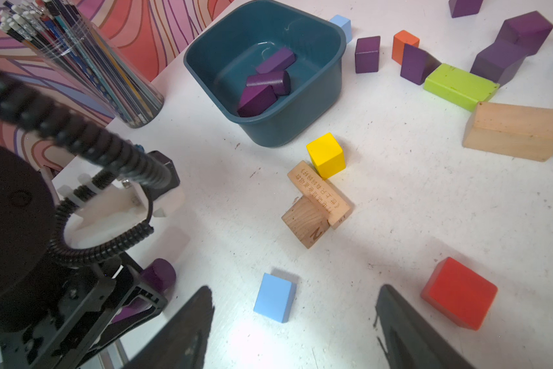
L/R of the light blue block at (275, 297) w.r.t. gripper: Left.
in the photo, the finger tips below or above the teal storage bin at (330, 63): Below.
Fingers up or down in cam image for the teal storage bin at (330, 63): Up.
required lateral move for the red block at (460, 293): Right.
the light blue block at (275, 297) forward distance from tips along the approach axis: 6 cm.
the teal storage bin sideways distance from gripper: Right by 4 cm.
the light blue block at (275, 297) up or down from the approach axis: Down.
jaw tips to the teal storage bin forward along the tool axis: 19 cm.
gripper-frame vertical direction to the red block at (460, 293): Down.
